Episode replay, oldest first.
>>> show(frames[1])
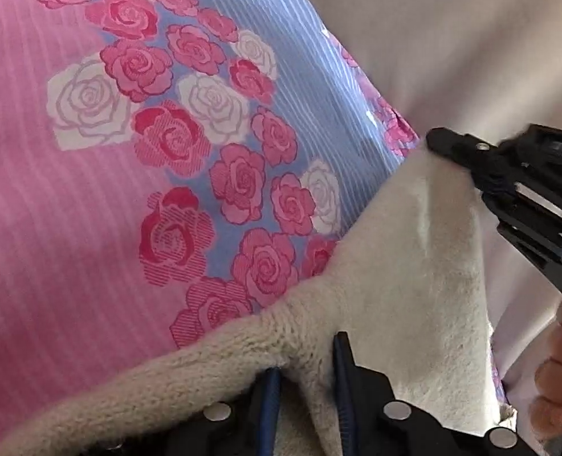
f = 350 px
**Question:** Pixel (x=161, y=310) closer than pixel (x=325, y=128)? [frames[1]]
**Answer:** Yes

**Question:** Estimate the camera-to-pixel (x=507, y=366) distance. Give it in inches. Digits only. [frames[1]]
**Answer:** 15.3

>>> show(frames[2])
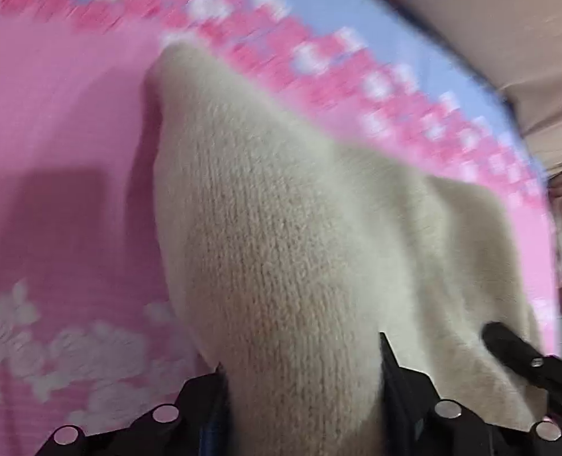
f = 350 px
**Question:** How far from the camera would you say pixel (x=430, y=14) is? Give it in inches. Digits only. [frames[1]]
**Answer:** 11.0

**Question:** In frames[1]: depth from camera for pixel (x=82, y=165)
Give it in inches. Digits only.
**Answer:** 3.5

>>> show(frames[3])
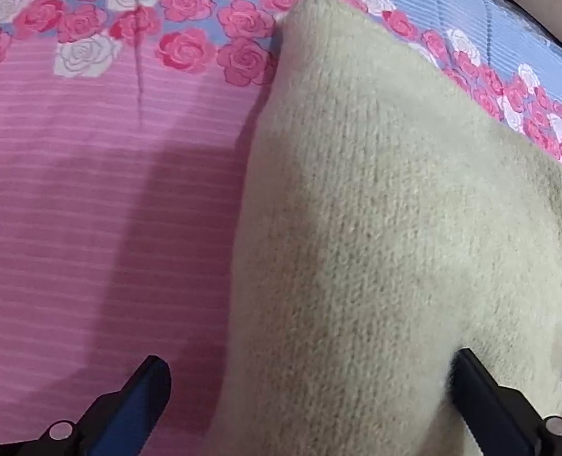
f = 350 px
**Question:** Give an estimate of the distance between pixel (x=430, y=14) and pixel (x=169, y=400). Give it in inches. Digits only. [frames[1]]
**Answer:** 14.6

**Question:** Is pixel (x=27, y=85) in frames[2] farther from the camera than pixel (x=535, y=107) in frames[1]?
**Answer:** No

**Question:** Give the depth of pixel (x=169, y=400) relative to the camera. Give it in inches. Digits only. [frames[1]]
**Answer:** 2.7

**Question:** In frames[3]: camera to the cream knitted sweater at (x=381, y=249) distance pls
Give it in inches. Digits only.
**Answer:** 3.8

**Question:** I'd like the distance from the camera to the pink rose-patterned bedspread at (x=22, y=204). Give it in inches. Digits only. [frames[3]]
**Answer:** 4.6

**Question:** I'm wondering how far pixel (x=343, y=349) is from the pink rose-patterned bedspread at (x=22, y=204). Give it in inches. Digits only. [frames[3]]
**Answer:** 5.3

